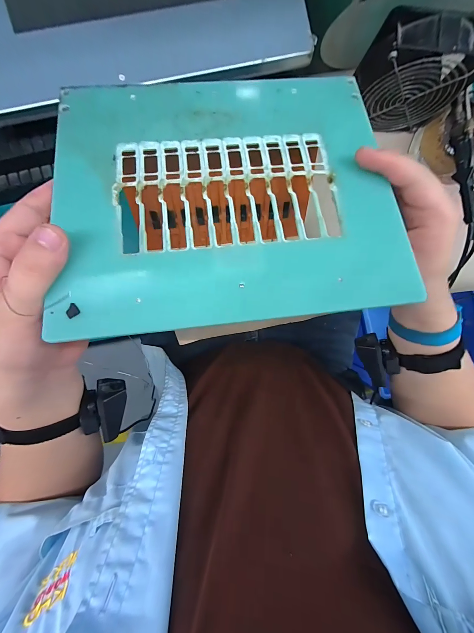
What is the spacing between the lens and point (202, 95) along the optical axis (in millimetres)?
217

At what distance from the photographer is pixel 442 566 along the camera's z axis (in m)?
0.159

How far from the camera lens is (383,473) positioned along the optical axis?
212 mm

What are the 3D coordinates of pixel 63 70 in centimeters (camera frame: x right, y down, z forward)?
(-20.1, -28.5, 29.4)

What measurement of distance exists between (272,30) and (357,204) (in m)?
0.289

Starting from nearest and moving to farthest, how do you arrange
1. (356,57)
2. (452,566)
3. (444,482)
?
(452,566) < (444,482) < (356,57)

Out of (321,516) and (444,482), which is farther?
(444,482)

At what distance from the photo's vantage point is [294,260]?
0.601 feet

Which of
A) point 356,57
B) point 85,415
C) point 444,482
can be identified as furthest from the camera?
point 356,57

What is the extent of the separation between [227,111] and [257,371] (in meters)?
0.292

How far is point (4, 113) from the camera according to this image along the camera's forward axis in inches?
11.75

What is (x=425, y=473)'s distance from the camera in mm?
211

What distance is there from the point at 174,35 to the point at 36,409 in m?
0.426

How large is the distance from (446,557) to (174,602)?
0.569ft

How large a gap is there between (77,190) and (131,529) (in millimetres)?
252

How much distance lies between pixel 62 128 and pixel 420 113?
1.369 feet

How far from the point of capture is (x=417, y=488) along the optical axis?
199 millimetres

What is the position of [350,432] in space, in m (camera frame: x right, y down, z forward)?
(0.112, 0.114, 0.251)

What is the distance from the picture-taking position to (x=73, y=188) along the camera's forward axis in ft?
0.619

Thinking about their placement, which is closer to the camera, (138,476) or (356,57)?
(138,476)

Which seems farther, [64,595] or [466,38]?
[466,38]

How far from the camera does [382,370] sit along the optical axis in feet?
1.064

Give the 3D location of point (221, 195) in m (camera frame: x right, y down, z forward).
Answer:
(-0.017, -0.132, 0.278)
